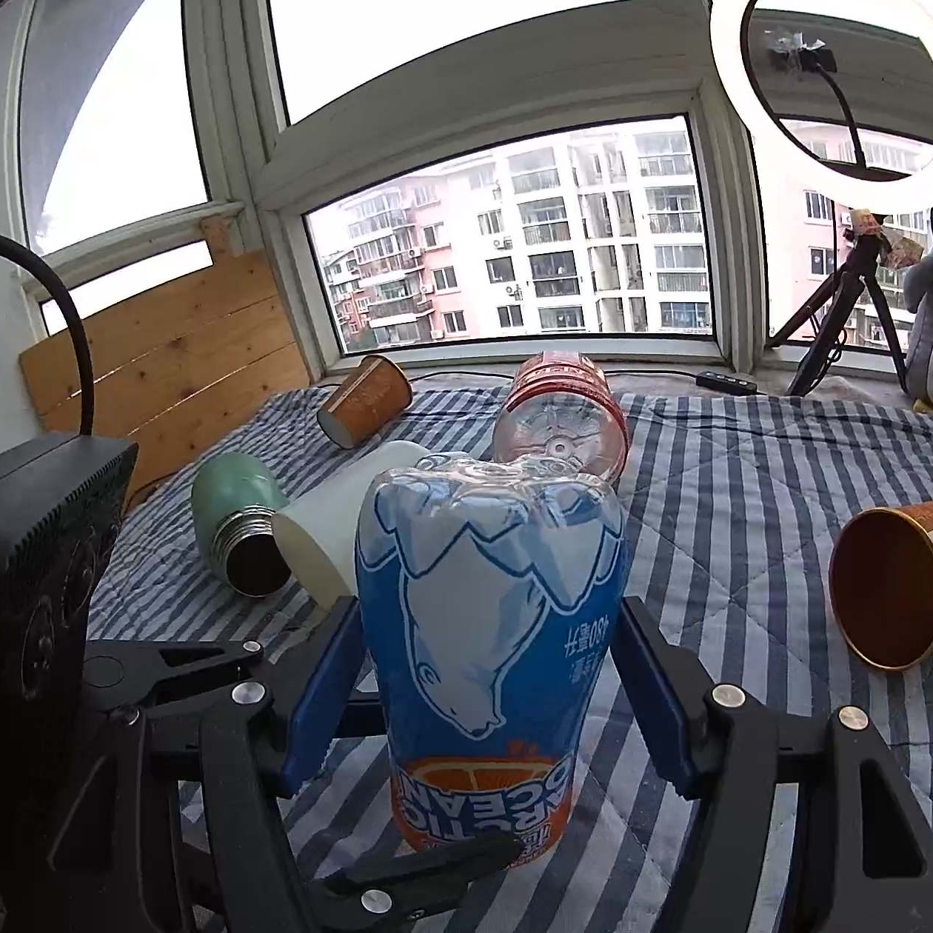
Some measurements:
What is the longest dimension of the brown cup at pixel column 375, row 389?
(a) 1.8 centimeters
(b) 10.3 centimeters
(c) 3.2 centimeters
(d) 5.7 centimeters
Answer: b
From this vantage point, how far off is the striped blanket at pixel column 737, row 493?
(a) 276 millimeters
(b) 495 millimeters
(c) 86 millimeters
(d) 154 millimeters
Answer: a
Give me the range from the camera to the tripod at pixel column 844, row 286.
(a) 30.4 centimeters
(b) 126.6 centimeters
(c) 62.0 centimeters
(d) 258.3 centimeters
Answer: a
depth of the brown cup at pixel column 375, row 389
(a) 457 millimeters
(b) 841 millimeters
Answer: a
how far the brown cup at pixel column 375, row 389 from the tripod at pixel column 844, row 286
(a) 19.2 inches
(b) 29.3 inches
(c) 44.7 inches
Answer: a
